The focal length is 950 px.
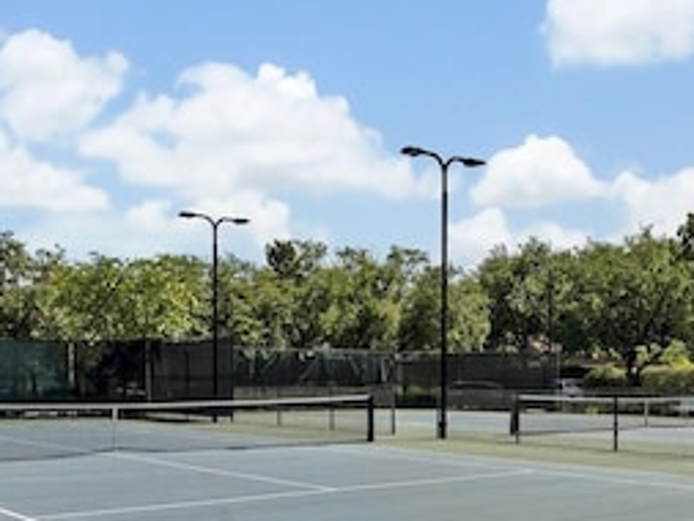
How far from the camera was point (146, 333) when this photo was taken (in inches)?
1598

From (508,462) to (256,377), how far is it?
2090cm

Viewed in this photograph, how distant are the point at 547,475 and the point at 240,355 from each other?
75.4 ft

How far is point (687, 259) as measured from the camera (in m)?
51.4

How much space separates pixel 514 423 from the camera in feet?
75.1

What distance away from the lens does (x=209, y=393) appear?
3332cm

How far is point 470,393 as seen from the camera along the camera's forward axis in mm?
37928

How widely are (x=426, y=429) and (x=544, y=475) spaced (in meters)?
12.7

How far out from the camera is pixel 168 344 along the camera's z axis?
110ft

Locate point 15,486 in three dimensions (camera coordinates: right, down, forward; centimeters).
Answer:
(-485, 331, 1345)

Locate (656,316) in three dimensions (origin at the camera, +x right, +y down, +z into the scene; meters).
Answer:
(17.76, 3.39, 55.09)

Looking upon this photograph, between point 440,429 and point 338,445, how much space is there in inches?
122

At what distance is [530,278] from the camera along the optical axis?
73806 mm

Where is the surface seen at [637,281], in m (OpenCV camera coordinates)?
(16.61, 1.36, 55.16)

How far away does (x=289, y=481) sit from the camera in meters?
14.2

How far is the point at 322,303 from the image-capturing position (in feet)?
201
